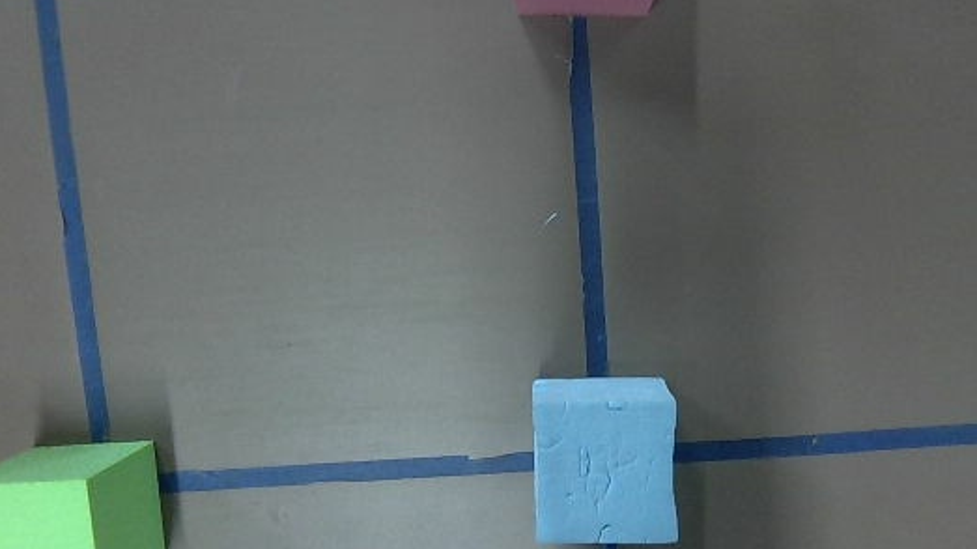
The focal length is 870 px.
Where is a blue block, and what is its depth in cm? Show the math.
Position in the image: (604, 430)
Edges: (535, 462), (672, 460)
Span in the image = sqrt((672 - 535)**2 + (462 - 460)**2) = 137 px
Actual span ~ 5.6 cm
Distance from the camera = focal length * actual span / span in the image = 870 * 5.6 / 137 = 35.6 cm
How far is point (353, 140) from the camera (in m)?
0.399
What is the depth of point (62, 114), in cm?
40.1
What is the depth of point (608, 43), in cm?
39.1
